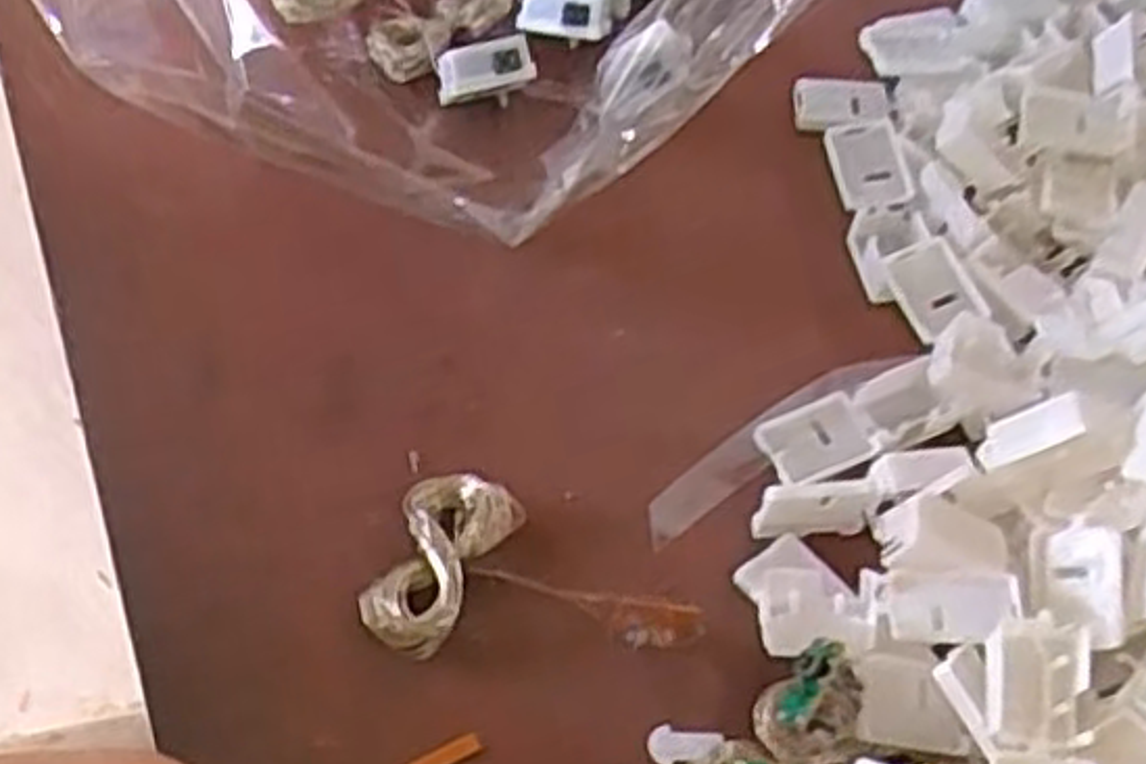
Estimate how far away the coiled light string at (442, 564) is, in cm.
31.8
